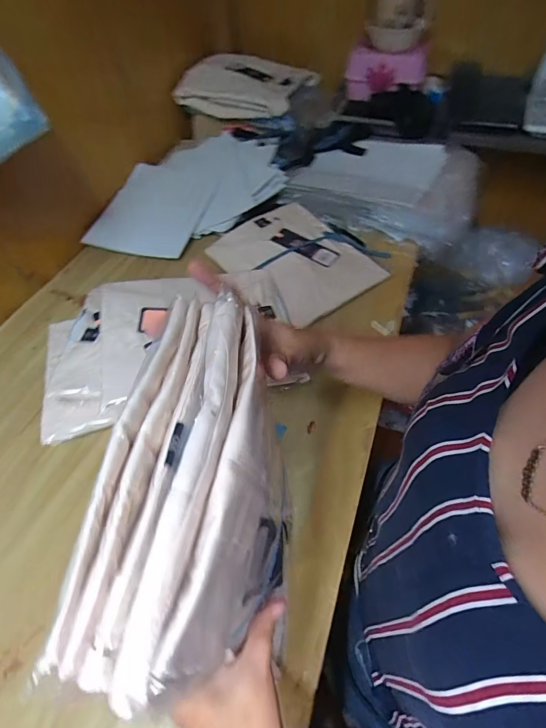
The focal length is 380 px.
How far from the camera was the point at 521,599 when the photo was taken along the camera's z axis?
0.572 ft

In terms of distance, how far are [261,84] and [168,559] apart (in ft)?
3.199

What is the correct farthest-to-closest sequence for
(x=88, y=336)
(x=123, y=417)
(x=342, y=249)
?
(x=342, y=249)
(x=88, y=336)
(x=123, y=417)

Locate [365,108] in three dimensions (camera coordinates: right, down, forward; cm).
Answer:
(20.9, -57.6, 86.5)

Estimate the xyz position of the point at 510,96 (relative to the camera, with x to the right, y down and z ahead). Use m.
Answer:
(0.504, -0.567, 0.814)

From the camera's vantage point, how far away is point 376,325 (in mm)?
586

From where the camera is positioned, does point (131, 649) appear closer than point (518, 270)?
Yes

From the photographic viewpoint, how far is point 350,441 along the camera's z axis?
0.478m

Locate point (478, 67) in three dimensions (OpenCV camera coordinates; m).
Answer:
(0.453, -0.653, 0.843)

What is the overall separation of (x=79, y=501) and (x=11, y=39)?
72.0 centimetres

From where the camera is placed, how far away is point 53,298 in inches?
25.59

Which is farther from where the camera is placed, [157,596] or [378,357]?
[378,357]

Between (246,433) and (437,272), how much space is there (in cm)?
85.6

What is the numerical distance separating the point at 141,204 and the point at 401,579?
835mm

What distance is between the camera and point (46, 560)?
0.411 m

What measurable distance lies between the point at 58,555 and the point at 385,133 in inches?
37.75

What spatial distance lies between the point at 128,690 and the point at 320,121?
996 millimetres

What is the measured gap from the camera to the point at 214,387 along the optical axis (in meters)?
0.220

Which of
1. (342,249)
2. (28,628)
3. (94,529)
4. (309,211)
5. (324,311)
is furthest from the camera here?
(309,211)

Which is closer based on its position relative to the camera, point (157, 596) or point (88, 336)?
point (157, 596)

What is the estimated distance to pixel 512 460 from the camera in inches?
8.17

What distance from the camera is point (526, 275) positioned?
86.8 centimetres

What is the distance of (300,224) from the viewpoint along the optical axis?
70.2cm
